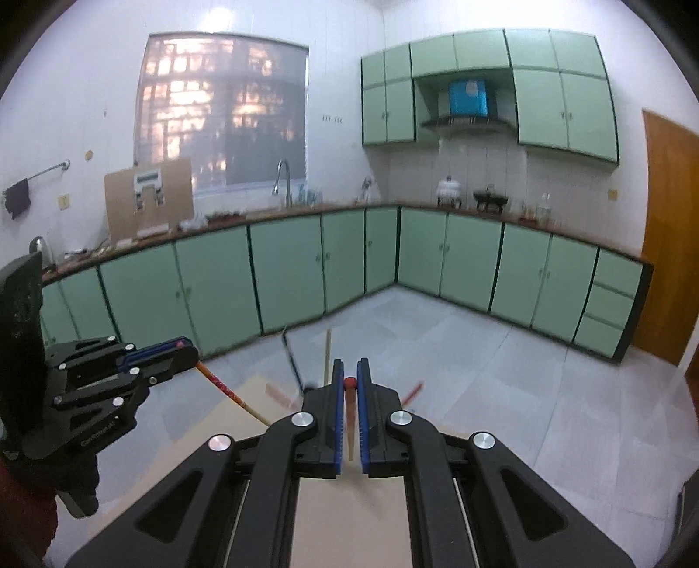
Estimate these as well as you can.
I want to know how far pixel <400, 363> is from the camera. 1.47 metres
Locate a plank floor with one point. plank floor not visible
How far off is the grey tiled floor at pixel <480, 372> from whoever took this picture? 1.35 metres
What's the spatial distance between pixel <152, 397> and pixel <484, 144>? 3.13 metres
